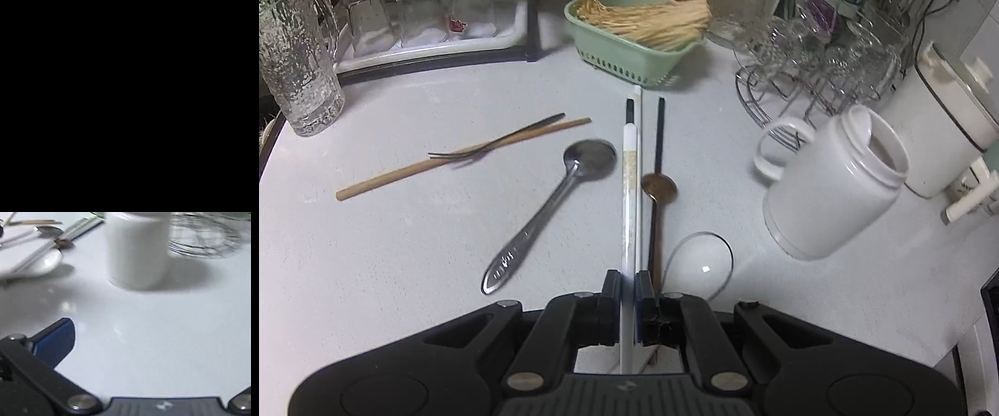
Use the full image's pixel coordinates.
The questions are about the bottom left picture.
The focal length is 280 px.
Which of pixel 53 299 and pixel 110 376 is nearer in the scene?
pixel 110 376

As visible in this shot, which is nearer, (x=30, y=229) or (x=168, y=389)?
(x=168, y=389)

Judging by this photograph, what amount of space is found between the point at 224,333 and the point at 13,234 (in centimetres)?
41.1

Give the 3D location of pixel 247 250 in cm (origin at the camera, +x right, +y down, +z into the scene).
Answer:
(21.7, -10.7, 45.9)

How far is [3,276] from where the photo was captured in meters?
0.374

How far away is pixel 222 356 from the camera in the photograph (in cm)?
29.1

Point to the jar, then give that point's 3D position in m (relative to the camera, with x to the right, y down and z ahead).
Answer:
(136, 238), at (0.013, -0.088, 0.320)

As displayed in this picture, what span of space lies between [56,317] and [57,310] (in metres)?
0.013

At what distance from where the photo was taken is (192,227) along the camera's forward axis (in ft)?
1.702

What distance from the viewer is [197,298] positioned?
1.195 feet

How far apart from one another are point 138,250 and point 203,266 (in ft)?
0.455

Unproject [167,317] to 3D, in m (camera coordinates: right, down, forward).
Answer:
(0.050, 0.005, 0.337)

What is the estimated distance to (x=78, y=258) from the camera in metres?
0.435

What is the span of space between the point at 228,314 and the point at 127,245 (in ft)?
0.506

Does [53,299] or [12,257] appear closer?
[53,299]

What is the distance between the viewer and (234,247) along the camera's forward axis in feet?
1.528

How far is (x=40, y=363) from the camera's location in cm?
7.9

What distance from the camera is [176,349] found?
30.0 cm
